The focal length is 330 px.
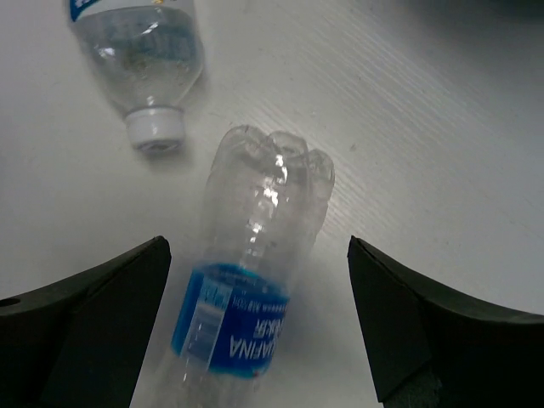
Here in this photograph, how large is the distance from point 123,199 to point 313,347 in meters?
0.156

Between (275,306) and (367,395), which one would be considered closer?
(275,306)

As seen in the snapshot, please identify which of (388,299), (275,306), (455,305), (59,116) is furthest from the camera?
(59,116)

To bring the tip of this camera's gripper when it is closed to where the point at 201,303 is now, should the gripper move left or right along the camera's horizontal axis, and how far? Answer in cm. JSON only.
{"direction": "left", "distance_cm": 2.8}

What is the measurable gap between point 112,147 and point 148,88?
63 mm

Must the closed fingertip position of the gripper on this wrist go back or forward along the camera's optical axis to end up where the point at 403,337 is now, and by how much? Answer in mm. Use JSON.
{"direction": "back", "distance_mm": 61}

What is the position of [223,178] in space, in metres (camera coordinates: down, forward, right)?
(-0.020, 0.217, -0.032)

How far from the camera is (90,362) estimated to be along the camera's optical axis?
86 millimetres

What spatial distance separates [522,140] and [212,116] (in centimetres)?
21.3

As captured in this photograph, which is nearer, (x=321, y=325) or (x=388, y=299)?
(x=388, y=299)

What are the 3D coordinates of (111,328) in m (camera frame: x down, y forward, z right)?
(0.035, 0.098, -0.048)

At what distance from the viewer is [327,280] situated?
219 mm

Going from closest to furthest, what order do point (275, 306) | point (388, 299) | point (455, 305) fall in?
1. point (455, 305)
2. point (388, 299)
3. point (275, 306)

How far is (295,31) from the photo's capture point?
22.1cm

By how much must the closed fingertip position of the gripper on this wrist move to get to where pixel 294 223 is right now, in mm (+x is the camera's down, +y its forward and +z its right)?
(-7, 69, 21)

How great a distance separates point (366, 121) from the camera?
22.2cm

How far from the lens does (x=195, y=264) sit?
21.5cm

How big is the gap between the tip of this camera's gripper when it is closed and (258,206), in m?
0.070

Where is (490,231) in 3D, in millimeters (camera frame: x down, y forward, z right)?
(15, 226, 150)

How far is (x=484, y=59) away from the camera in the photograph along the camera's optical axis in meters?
0.227

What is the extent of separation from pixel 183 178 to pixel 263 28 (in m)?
0.113

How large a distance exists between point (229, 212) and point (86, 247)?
0.094 meters

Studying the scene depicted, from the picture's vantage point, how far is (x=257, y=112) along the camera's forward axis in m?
0.219

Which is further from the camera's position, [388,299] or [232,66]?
[232,66]

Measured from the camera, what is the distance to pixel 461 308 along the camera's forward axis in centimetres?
7.3

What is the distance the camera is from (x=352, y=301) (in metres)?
0.220

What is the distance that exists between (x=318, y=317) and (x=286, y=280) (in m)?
0.032
